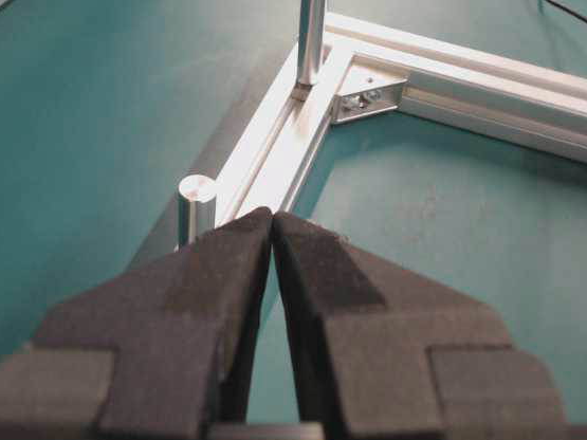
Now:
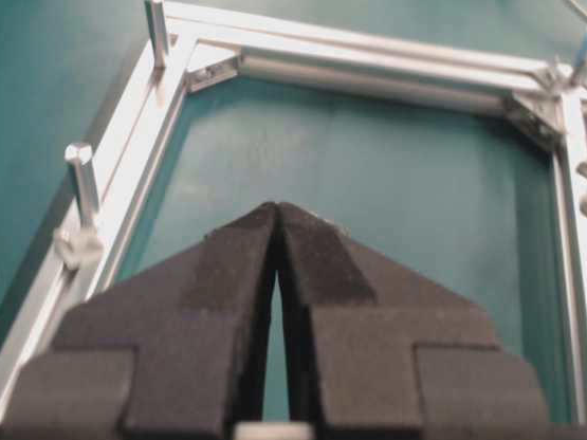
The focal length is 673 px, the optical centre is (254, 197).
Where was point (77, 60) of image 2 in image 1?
[194, 67]
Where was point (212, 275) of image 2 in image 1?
on the gripper
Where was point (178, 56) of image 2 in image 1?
[328, 73]
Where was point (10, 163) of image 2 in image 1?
[92, 185]
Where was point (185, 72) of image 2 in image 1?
[336, 95]
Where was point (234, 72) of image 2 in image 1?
[393, 104]
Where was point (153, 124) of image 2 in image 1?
[290, 158]
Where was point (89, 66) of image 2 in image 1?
[208, 75]
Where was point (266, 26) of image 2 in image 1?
[444, 51]
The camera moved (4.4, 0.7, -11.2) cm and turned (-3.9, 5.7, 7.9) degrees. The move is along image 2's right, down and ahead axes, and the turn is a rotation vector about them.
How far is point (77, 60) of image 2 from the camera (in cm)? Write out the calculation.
Same point in image 1: (194, 67)
Lens distortion: small
With the camera's turn undone = (194, 67) rotated by (3.9, -5.7, -7.9) degrees = (103, 31)
Shift in y = 31 - 60 = -29 px
Pixels from centre = 31 - 197 = -166 px
Depth = (focal length × move down - pixels from centre × move ahead) / shift = (673 × 0.7 - (-166) × (-11.2)) / (-29) = (471.1 - 1859.2) / (-29) = -1388.1 / (-29) = 47.9 cm
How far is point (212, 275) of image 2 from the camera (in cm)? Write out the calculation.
Same point in image 1: it moves with the camera, so can't triangulate
Depth by eye ≈ 9.7 cm
